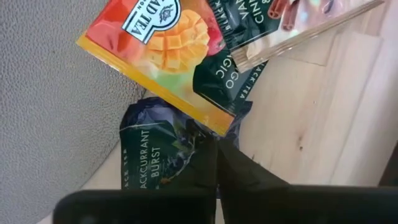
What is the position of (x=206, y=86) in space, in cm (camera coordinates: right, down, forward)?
(0.4, -1.2, 9.3)

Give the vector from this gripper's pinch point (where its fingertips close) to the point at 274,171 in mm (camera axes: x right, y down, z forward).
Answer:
(34, 15, 8)

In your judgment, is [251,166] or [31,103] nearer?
[251,166]

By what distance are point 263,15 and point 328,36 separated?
0.04 metres

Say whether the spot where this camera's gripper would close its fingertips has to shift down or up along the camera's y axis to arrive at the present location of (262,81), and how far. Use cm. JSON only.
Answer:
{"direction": "up", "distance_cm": 3.5}

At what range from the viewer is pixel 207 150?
0.09 m

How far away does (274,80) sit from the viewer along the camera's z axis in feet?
0.34

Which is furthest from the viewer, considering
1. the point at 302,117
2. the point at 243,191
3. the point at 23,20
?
the point at 302,117

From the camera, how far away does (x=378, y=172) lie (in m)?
0.12

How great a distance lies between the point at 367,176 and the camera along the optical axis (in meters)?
0.12

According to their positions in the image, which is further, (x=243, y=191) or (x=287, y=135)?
(x=287, y=135)

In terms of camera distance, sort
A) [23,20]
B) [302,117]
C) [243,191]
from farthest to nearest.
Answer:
[302,117]
[23,20]
[243,191]

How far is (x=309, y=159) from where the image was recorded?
117 mm

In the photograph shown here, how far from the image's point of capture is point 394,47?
10.5 centimetres

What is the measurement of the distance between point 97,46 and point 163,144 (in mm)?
52

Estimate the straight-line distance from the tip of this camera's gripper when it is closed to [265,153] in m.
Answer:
0.03

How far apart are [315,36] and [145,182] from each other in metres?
0.11

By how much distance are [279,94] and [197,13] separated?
0.06 m

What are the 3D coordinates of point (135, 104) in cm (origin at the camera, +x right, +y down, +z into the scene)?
(-3.0, -0.4, 9.8)

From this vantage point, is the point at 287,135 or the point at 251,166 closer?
the point at 251,166

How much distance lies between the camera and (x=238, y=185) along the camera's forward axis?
0.07m

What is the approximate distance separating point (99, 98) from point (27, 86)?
34 millimetres

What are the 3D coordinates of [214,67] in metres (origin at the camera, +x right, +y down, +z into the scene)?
(0.008, -0.021, 0.091)

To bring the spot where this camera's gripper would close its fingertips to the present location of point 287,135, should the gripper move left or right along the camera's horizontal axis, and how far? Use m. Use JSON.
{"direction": "right", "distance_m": 0.040}

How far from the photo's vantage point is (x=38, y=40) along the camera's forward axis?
0.09 m

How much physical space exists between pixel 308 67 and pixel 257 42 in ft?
0.12

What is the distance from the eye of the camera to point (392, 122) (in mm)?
116
